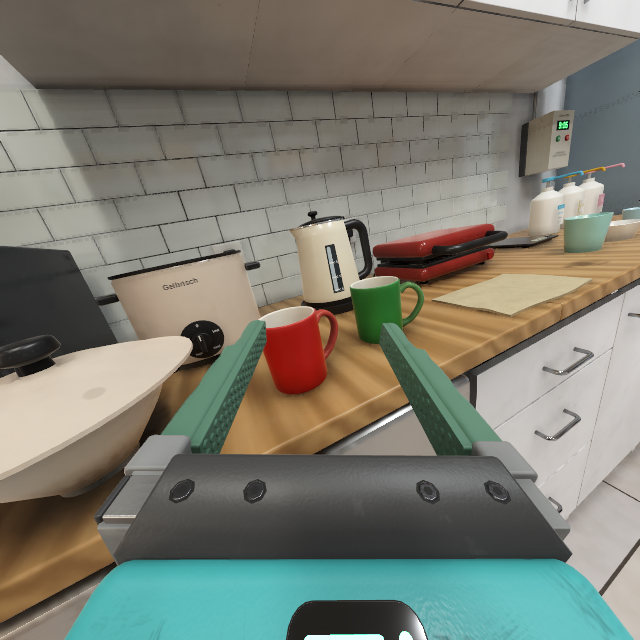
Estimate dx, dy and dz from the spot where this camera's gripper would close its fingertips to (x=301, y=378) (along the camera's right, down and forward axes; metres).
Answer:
(-0.025, 0.063, 0.122)

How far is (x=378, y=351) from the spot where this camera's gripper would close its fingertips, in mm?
218

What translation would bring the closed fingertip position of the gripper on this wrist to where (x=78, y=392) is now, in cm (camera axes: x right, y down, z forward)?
(-18.7, 4.7, 1.2)

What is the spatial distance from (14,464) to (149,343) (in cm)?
14.7

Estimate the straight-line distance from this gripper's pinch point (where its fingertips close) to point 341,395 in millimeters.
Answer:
143

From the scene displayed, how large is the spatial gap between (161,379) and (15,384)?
4.47 inches

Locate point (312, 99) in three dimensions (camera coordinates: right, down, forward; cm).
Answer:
(-2.3, -67.8, 72.4)

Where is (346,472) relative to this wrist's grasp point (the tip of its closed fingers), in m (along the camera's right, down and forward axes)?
(0.004, 0.026, -0.114)

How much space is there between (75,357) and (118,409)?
120mm

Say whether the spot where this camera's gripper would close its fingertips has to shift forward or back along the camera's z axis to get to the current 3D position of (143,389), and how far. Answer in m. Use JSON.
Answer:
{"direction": "forward", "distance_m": 0.021}

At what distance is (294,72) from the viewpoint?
62.6 centimetres

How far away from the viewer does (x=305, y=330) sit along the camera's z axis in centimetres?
27.7

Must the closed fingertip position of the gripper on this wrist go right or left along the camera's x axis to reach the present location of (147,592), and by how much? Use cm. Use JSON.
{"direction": "left", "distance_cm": 2.8}

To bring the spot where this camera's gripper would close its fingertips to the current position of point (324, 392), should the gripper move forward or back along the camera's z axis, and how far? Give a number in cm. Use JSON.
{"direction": "forward", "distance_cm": 12.7}

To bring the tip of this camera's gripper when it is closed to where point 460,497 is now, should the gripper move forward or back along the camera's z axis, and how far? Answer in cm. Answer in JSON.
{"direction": "back", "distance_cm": 11.8}

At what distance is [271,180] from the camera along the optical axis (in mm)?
735

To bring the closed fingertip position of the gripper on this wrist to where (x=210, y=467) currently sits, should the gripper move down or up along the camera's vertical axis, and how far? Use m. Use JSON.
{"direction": "down", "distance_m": 0.025}

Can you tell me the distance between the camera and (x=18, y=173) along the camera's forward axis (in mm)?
524

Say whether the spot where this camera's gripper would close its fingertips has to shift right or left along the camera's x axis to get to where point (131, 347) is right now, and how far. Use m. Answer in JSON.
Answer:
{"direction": "left", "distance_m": 0.205}

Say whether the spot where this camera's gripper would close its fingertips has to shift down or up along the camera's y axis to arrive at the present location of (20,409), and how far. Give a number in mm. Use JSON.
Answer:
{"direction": "down", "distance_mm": 54}
